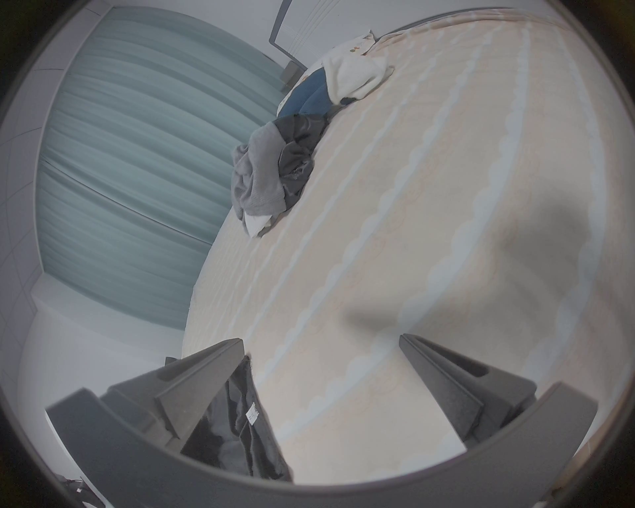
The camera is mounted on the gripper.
Has the spot at (185, 228) got more than 330 centimetres of space between it and the camera? Reply YES or NO.
=> NO
Which is the closer of the two, the spot at (406, 311) or the spot at (173, 142)?
=> the spot at (406, 311)
Checking: how far is the spot at (304, 192) from my camera right now (centimetres)?
=> 28 centimetres
Could you tell me how far apart the spot at (194, 253) and the spot at (304, 192) really are (centimetres)?
=> 180 centimetres
What's the camera's distance to the spot at (194, 253) (centimetres)?
=> 156 centimetres
